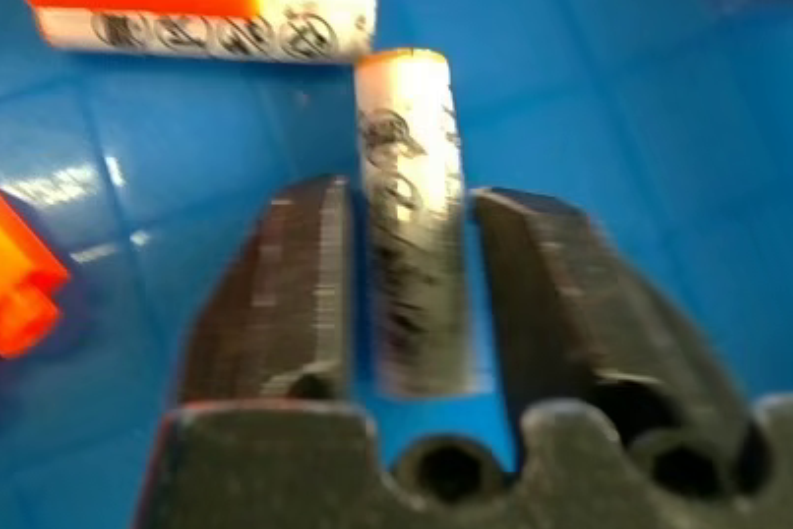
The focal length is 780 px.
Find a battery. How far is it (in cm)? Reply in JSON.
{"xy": [408, 124], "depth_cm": 10.8}
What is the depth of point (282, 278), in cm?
8.1
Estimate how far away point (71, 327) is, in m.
0.112
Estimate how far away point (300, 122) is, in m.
0.121
